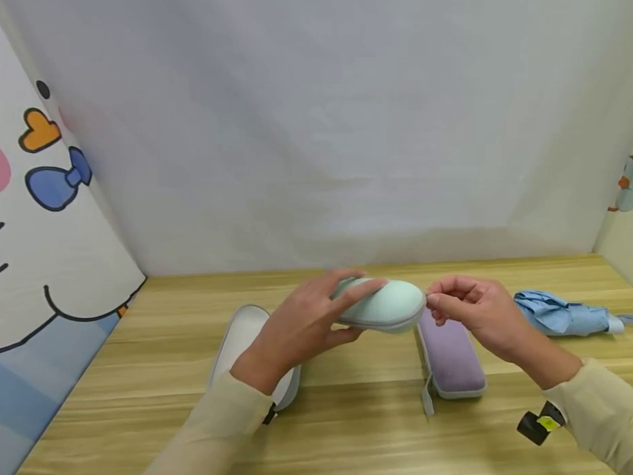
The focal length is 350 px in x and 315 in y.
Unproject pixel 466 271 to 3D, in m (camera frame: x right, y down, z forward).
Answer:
(0.313, 0.080, 0.691)

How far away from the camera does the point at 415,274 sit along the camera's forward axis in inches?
26.49

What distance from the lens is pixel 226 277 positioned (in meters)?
0.75

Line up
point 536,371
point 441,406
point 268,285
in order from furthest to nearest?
point 268,285 → point 441,406 → point 536,371

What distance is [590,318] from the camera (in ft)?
1.71

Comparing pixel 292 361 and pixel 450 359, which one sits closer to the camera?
pixel 292 361

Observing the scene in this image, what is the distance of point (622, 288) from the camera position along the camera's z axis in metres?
0.60

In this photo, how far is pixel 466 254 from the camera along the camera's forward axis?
713 millimetres

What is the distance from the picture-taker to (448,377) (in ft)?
1.55

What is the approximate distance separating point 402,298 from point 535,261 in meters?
0.50

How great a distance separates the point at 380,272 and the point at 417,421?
304 millimetres

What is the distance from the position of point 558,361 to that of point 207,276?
647 mm

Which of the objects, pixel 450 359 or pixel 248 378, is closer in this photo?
pixel 248 378

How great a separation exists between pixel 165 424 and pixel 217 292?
26.3cm

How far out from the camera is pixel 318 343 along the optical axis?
0.40 metres

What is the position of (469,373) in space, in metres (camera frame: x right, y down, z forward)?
(0.221, 0.217, 0.477)

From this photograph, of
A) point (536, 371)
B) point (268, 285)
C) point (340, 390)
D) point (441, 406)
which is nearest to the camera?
point (536, 371)

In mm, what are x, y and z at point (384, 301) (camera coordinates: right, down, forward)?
(76, 79, 382)

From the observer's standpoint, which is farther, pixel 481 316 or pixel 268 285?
pixel 268 285

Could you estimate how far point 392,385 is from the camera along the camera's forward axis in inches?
20.81

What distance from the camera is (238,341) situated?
1.932 ft

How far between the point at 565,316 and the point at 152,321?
73.5 centimetres

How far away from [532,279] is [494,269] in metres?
0.07
